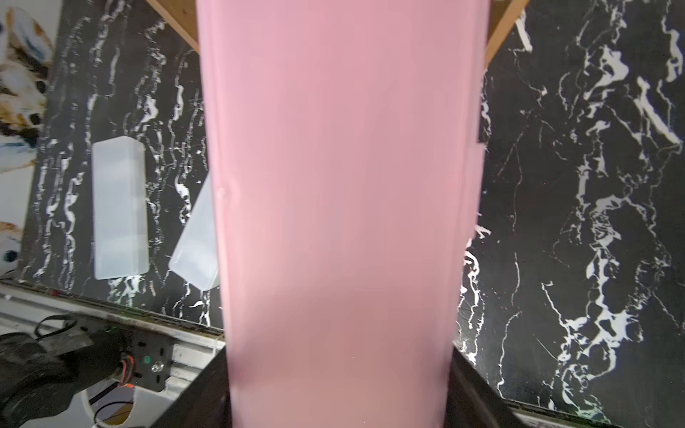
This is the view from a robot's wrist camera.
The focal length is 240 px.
When point 196,217 and point 178,65 are compared by camera distance, the farther is point 178,65.
As far as I can tell, point 277,146 is 2.4 inches from the camera.
How much farther point 104,291 is than point 529,92 from the camera: 4.2 inches.
Relative to the camera, point 420,18 sits at a depth of 2.2 inches.
Measured from the camera, point 564,118 is 10.8 inches away.
